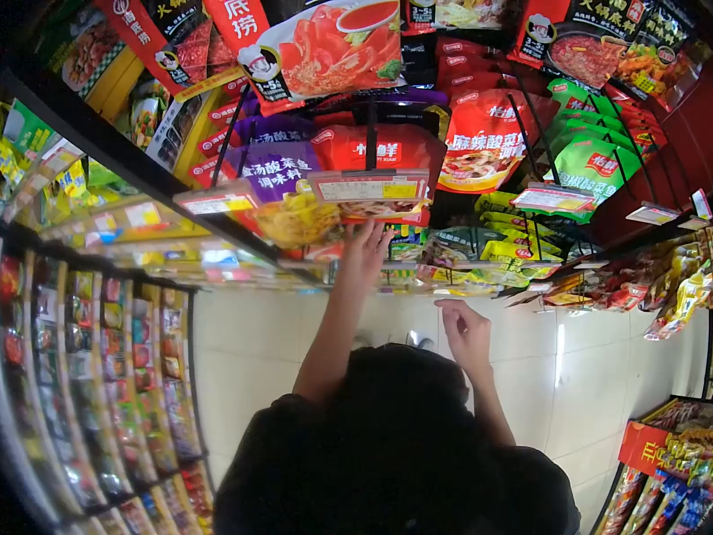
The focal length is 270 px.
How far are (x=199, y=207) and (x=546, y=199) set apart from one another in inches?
14.32

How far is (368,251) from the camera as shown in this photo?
1.751ft

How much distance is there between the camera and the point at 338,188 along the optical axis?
0.236m

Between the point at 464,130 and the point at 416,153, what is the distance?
109 mm

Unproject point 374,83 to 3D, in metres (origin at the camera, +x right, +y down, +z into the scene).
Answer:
(0.014, -0.171, 0.212)

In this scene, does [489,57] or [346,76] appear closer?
[346,76]

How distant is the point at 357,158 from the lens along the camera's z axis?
337mm

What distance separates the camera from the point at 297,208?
42.4 centimetres

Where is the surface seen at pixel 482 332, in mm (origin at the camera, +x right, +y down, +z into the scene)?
(196, 103, 387)

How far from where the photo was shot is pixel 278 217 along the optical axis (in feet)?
1.436

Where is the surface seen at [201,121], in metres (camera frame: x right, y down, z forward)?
(-0.256, -0.233, 0.346)

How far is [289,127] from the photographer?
1.111 feet

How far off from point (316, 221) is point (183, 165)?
9.65 inches

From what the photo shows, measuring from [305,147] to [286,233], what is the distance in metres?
0.167

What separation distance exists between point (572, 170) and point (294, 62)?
0.440 metres

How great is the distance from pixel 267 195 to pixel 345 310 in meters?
0.227

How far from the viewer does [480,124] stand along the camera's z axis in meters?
0.337

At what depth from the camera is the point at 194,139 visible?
337mm

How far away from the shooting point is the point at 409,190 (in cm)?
23.4

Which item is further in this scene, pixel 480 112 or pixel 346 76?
pixel 480 112
